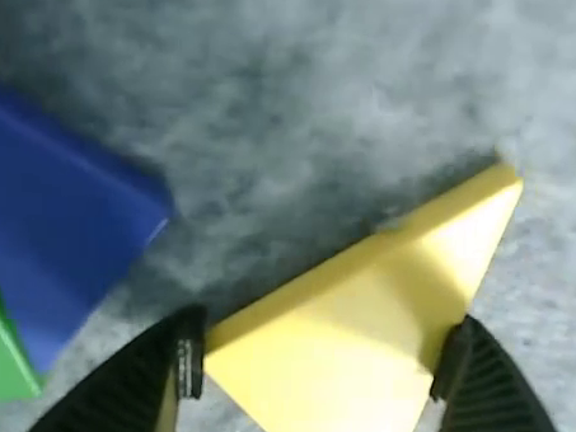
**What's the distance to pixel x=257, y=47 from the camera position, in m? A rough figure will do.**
0.10

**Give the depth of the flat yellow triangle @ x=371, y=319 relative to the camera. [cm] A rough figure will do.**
11

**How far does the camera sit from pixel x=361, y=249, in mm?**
108

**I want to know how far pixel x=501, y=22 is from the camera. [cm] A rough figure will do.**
9

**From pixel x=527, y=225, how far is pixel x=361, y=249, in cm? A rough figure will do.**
3

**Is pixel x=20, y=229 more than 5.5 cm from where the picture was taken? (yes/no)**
yes

